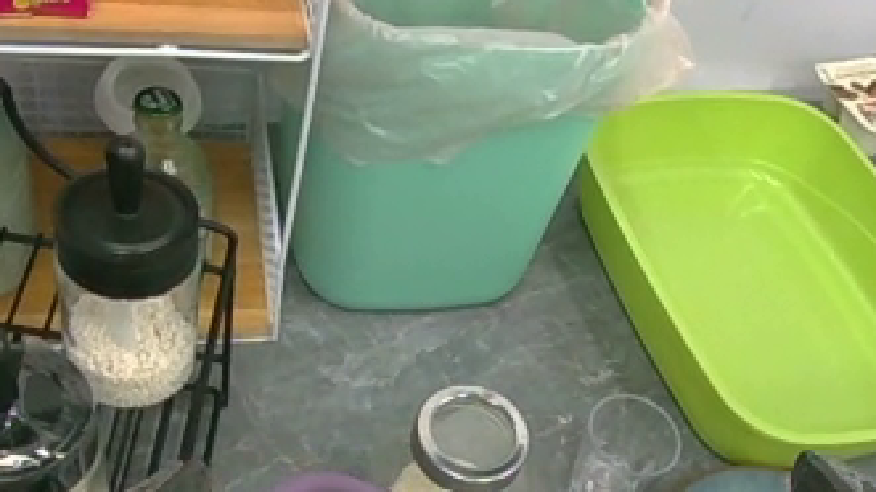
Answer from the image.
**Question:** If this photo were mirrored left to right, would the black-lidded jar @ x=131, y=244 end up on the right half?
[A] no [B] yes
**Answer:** [B]

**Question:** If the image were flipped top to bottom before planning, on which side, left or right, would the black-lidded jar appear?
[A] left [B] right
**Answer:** [A]

